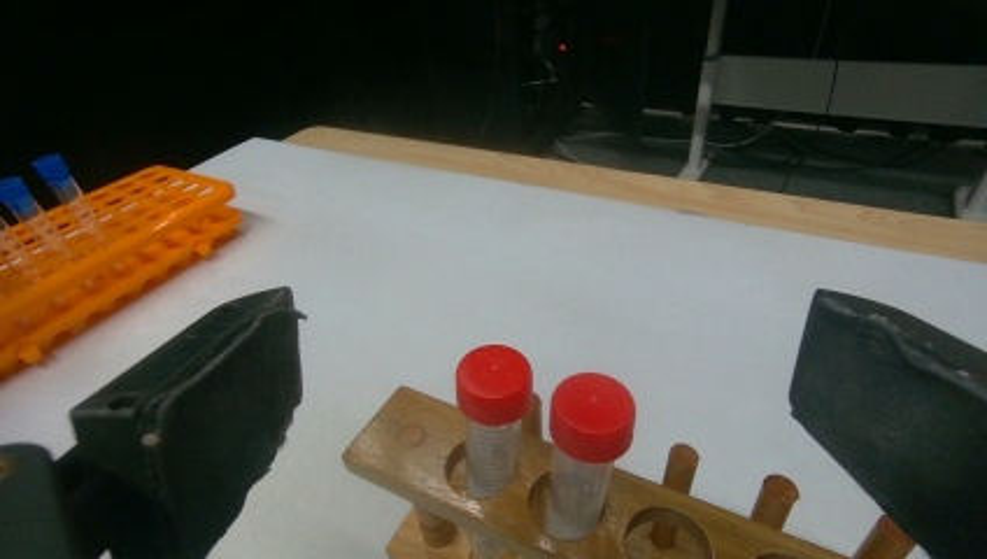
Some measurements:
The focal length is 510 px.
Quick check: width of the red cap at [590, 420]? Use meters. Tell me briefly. I'd estimate 0.020 m.
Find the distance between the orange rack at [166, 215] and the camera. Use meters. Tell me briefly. The camera is 0.413 m from the orange rack at [166, 215].
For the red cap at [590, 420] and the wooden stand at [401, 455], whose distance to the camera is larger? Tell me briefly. Farther: the wooden stand
